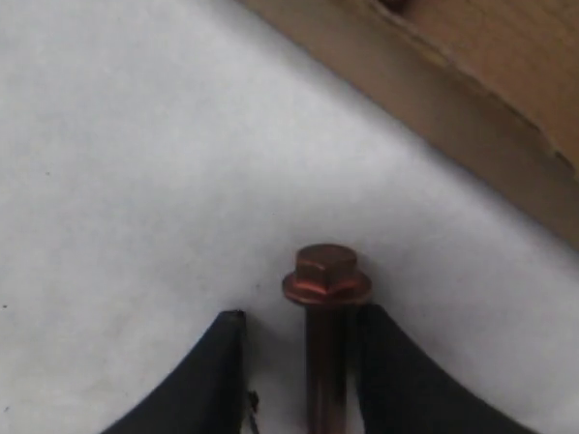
I want to know how far the copper bolt near (325, 275) is from the camera. Measure in meters. Just the number.
=> 0.091
Estimate, in the real 3D scene, the distance from the copper bolt near (325, 275) to the spot at (436, 399). Measure in meters. Just the number.
=> 0.029
Distance, the spot at (556, 279) to the white cloth near (100, 180)? Measure in meters. Just the number.
=> 0.110
